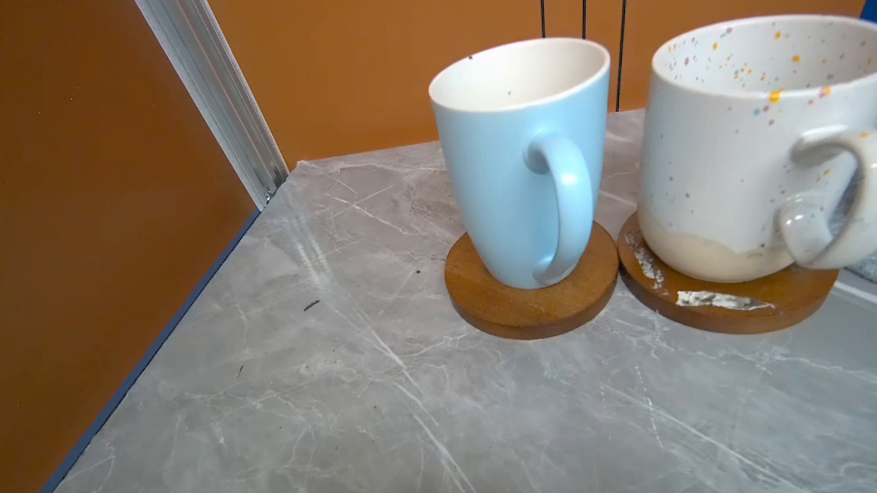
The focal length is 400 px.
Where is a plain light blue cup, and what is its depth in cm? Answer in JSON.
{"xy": [490, 131], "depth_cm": 16.4}
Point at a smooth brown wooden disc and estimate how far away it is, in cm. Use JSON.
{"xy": [789, 295], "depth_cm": 20.1}
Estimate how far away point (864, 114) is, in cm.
14.6
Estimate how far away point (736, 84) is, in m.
0.214
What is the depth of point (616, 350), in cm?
21.1
